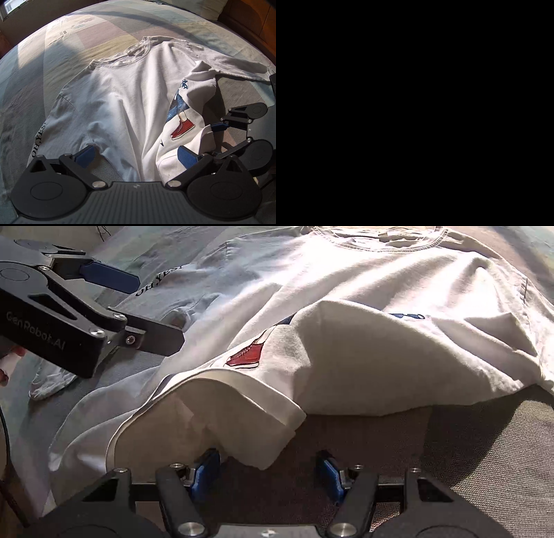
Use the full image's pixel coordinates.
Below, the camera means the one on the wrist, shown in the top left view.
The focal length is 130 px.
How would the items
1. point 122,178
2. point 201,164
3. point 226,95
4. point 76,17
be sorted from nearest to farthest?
point 201,164 → point 122,178 → point 226,95 → point 76,17

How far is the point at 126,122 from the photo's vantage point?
0.254 meters

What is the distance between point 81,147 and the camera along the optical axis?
0.735ft

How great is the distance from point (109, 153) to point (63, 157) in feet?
0.469

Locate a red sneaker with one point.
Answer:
[182, 127]

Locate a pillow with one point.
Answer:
(198,6)

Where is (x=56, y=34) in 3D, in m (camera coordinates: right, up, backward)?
(-0.461, 0.474, -0.517)

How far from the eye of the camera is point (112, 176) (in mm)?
204

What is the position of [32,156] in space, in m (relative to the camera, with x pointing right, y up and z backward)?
(-0.237, -0.093, -0.210)

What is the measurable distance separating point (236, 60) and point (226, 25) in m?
0.542

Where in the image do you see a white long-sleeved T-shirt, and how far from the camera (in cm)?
[124, 96], 27.8 cm

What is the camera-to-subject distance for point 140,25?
457mm

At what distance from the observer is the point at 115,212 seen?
4.1cm

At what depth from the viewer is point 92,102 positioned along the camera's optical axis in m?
0.275

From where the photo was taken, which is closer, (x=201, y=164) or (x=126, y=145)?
(x=201, y=164)

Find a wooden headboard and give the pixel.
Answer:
(249,20)

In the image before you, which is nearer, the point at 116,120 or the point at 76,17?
the point at 116,120

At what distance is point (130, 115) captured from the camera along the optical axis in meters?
0.257

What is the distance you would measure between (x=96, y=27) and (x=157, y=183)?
2.149ft

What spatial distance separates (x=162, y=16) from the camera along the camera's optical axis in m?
0.517

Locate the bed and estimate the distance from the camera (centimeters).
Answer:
[86, 42], 40.4 centimeters

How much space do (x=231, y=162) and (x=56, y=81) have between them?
1.366 feet
